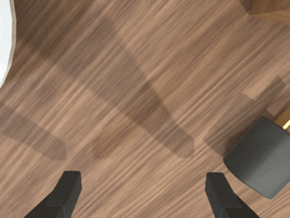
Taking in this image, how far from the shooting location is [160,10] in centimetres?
9.8

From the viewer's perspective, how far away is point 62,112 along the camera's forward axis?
0.363ft

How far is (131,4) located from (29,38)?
0.149 feet

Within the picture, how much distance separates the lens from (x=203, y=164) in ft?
0.398

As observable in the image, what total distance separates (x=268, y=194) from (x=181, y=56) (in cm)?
7.3

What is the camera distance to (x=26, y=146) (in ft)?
0.378

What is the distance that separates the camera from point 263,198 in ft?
0.424

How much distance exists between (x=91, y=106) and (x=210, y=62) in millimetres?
58

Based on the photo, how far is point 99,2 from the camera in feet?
0.317

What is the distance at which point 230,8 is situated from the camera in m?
0.099

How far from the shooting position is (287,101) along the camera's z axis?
4.42 inches

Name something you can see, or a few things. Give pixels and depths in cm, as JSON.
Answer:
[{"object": "charger", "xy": [263, 156], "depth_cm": 10.0}]

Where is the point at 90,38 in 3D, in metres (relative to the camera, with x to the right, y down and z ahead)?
(-0.023, -0.030, 0.101)

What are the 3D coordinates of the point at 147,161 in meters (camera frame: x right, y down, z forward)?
(0.001, 0.027, 0.120)

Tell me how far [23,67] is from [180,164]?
8.7 cm

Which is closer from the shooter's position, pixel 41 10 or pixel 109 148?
pixel 41 10
